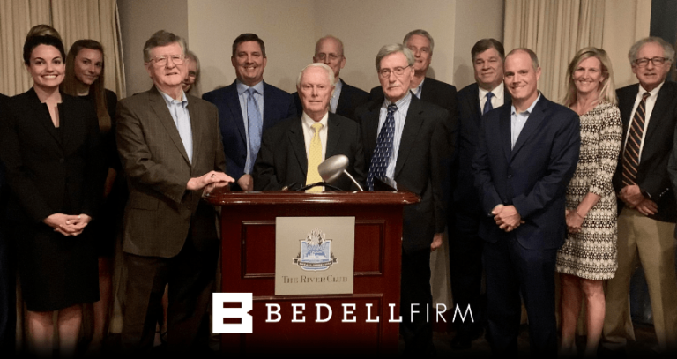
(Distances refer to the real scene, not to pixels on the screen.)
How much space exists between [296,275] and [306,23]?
3.60 m

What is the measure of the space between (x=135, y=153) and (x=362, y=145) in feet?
3.82

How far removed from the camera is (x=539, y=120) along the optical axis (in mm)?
3236

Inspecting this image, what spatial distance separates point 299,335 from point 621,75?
3.21m

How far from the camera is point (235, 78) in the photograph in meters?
4.46

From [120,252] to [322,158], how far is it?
6.45 ft

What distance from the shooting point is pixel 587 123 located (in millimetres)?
3541

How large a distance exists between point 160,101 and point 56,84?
53cm

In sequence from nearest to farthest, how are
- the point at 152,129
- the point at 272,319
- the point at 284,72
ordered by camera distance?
1. the point at 272,319
2. the point at 152,129
3. the point at 284,72

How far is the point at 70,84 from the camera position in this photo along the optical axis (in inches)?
148

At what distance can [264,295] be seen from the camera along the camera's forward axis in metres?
2.41

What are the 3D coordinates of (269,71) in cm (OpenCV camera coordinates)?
(-58, -91, 523)

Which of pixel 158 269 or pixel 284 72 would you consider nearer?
pixel 158 269

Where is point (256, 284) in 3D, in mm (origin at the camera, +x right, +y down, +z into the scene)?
(-319, 407, 2402)

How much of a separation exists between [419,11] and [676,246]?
98.6 inches

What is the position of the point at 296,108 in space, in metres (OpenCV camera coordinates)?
(-0.28, -0.47, 4.09)

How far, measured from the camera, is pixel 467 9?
15.5 feet

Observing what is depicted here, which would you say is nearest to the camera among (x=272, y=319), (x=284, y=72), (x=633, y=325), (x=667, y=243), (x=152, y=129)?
(x=272, y=319)

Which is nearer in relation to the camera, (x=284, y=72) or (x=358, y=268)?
(x=358, y=268)

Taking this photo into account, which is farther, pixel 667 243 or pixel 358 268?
pixel 667 243

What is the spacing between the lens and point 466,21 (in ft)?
15.5

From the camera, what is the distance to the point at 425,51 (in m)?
4.22

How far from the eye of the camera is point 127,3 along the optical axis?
4.86 m
